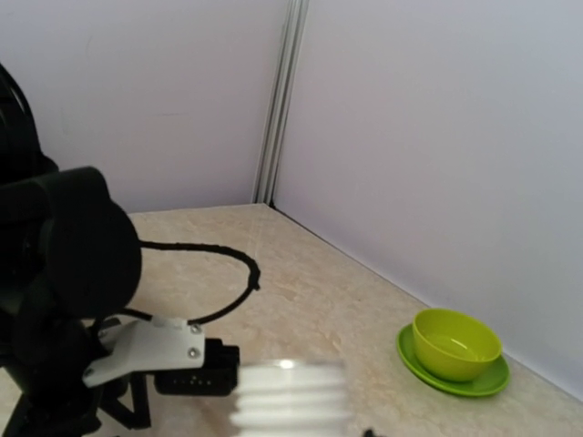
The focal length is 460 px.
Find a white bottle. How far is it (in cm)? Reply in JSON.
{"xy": [290, 398], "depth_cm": 8.0}
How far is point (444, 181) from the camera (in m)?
0.712
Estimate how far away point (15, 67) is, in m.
0.653
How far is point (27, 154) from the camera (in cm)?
25.3
